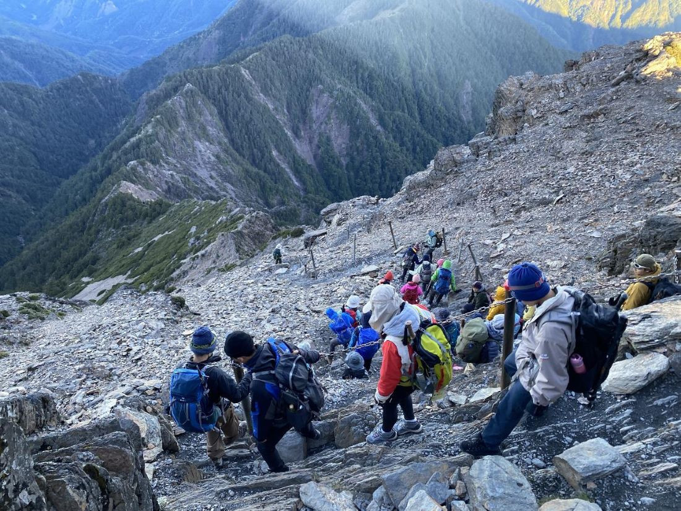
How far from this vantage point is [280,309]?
1909 cm

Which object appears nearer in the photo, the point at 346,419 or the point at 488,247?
the point at 346,419

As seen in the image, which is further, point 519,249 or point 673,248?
point 519,249

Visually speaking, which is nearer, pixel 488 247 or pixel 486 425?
pixel 486 425

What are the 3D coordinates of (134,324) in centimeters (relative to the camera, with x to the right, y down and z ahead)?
(-801, 270, 1691)

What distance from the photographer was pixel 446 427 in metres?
5.90

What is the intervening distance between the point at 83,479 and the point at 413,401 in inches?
200

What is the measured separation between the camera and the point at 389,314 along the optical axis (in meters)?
4.97

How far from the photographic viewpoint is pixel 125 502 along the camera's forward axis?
4191mm

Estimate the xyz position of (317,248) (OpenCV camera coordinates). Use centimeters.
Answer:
(-176, -58, 3388)

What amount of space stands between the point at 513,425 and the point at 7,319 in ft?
106

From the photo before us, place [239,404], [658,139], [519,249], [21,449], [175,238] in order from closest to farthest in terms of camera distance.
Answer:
[21,449] < [239,404] < [519,249] < [658,139] < [175,238]

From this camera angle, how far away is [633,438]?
178 inches

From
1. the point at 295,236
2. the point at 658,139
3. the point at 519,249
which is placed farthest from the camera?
the point at 295,236

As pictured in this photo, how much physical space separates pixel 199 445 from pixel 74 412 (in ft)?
15.5

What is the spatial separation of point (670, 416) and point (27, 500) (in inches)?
240

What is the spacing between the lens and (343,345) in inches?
488

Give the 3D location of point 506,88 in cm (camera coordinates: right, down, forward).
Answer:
(1535, -1538, 4012)

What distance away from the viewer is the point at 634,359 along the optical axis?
533cm

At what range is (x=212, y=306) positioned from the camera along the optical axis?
2189 cm

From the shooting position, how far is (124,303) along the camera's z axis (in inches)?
963

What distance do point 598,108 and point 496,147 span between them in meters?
6.86

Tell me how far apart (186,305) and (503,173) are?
2100cm
